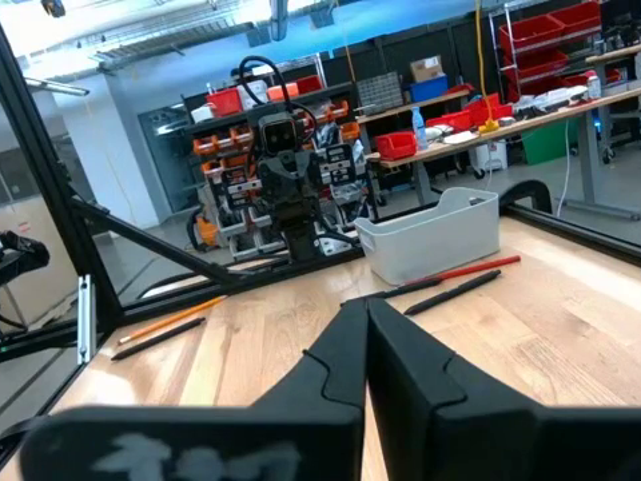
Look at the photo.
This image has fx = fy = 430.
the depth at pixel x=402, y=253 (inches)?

23.3 in

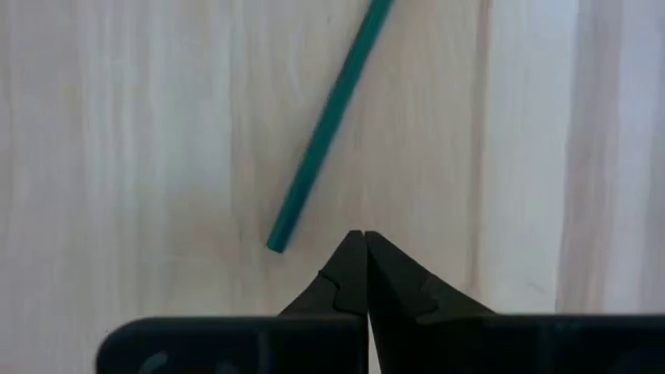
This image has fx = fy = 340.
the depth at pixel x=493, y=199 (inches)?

5.6 in

